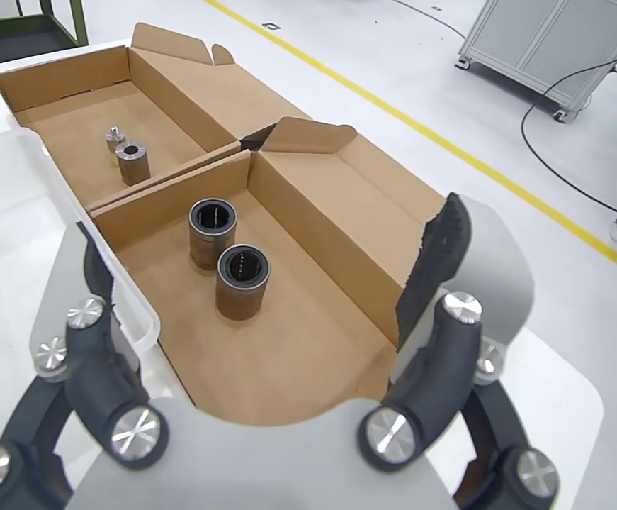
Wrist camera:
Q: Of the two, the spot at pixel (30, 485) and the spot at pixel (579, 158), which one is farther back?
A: the spot at pixel (579, 158)
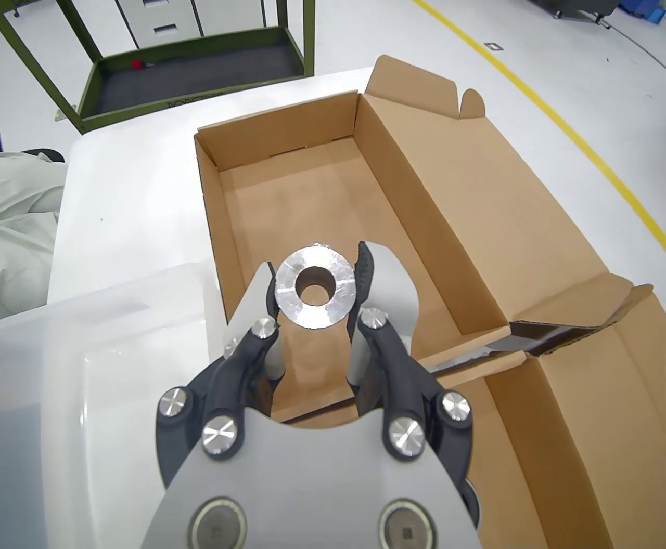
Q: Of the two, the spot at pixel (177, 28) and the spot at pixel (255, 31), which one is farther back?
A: the spot at pixel (177, 28)
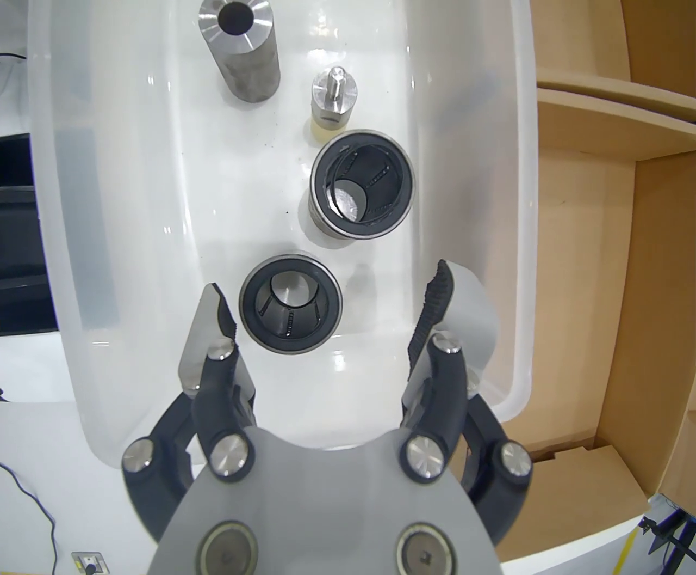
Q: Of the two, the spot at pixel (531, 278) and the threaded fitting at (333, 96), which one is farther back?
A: the threaded fitting at (333, 96)
